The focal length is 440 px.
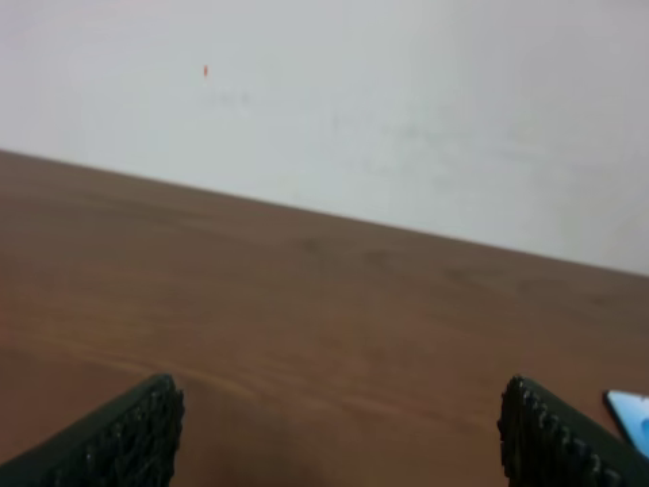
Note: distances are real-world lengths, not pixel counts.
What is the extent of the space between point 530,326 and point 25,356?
1.585 feet

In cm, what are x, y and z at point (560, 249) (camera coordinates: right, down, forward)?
(35.6, 0.9, 64.3)

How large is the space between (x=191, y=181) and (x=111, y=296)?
0.838 feet

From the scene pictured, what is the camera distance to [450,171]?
0.594 m

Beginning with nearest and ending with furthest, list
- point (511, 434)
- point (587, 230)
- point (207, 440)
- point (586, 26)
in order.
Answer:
point (511, 434), point (207, 440), point (586, 26), point (587, 230)

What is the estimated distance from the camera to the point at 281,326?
41.8 centimetres

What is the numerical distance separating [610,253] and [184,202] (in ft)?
2.051

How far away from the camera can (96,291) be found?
41.7cm

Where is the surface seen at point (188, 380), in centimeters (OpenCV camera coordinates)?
(-10.5, 10.7, 34.7)

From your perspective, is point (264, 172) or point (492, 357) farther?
point (264, 172)

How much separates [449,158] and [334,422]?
39.0 centimetres

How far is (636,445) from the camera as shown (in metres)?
0.354

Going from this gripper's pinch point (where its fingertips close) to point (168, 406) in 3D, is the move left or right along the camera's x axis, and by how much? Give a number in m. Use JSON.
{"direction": "left", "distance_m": 0.037}

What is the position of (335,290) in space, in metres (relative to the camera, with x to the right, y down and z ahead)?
(0.013, 0.051, 0.482)

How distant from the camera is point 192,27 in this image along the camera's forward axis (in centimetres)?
53.0

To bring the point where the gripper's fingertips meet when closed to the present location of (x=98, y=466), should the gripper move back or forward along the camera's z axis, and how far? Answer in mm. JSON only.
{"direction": "back", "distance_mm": 26}

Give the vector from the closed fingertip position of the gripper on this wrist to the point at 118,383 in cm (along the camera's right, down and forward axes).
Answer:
(-15.7, 7.1, 23.9)

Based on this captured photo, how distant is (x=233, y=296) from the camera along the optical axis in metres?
0.444

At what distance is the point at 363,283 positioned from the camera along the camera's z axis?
1.643 ft

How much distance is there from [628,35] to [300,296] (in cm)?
49.6

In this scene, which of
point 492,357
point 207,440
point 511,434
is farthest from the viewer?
point 492,357

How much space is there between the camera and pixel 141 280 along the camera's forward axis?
0.441 m

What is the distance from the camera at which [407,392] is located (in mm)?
372

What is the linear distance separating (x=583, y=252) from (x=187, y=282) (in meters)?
0.565

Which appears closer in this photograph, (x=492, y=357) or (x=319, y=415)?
(x=319, y=415)

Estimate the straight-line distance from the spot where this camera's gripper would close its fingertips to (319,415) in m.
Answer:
0.263

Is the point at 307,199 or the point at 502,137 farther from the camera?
the point at 307,199
